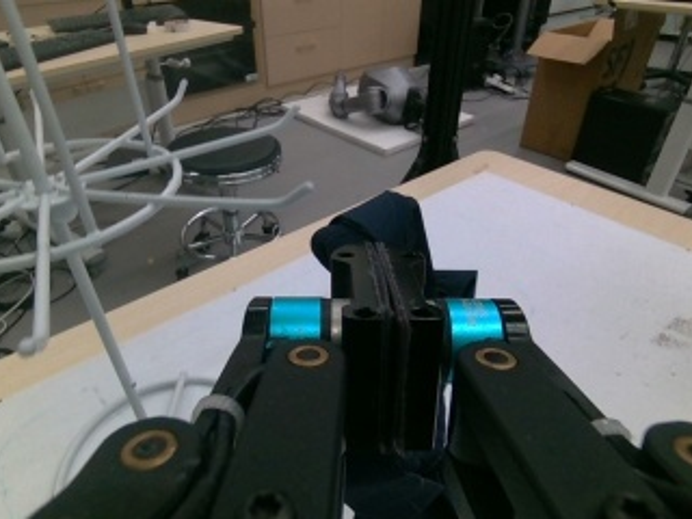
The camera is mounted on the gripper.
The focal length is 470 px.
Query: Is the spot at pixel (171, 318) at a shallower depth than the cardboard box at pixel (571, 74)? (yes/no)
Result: Yes.
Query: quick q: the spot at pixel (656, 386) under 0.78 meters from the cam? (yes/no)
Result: Yes.
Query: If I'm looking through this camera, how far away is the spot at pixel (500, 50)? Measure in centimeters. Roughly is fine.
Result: About 344 centimeters.
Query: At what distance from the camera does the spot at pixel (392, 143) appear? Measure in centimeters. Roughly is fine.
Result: About 234 centimeters.
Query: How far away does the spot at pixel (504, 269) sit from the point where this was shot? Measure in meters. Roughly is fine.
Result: About 0.47 meters.
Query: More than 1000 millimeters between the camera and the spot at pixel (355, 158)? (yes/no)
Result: Yes.
